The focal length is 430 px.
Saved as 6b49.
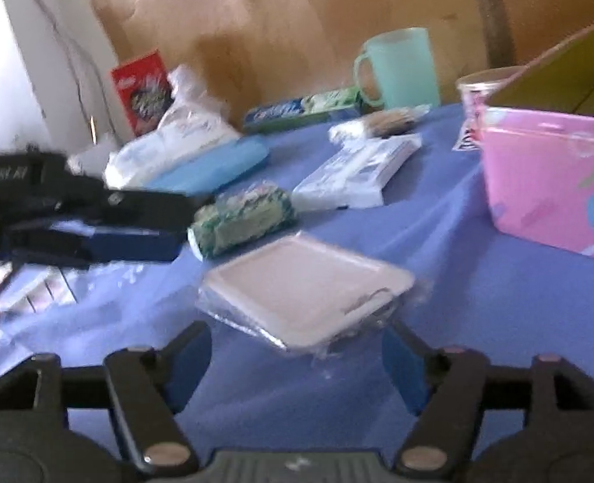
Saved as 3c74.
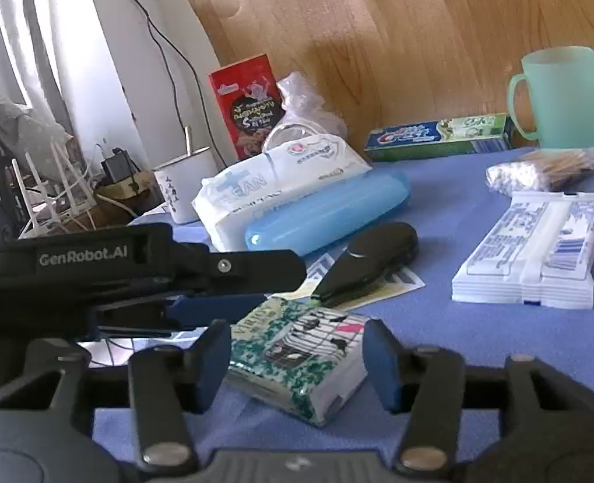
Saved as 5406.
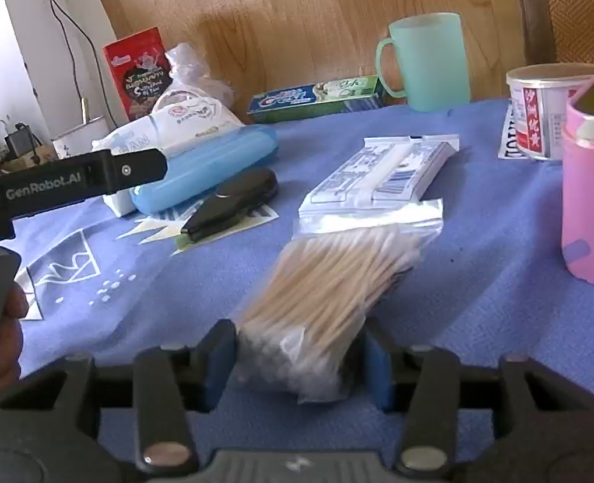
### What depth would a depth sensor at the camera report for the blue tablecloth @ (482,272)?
Around 173 millimetres

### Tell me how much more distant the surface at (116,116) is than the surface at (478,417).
Around 747 millimetres

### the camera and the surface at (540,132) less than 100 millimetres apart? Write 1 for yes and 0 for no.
0

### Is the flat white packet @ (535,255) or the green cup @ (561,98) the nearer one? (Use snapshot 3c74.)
The flat white packet

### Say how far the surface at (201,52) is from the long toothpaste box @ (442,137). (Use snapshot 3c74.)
Around 547 millimetres

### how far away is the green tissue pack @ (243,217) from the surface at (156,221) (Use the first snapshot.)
Around 118 millimetres

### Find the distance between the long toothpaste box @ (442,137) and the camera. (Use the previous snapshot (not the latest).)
Around 492 millimetres

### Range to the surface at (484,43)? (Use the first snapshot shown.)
Around 475 millimetres

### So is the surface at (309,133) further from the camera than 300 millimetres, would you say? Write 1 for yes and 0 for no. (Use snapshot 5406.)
1

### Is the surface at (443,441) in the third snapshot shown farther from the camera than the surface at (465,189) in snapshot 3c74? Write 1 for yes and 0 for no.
0

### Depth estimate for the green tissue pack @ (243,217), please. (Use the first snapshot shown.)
Around 283 millimetres

